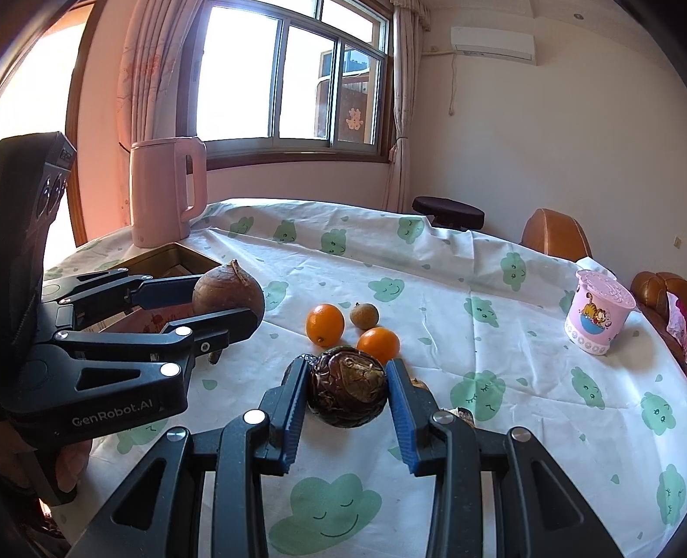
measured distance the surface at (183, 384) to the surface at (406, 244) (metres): 0.367
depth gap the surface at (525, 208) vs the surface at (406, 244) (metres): 1.479
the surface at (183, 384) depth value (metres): 0.077
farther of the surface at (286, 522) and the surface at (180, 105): surface at (180, 105)
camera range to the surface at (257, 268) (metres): 0.354
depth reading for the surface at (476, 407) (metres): 0.169
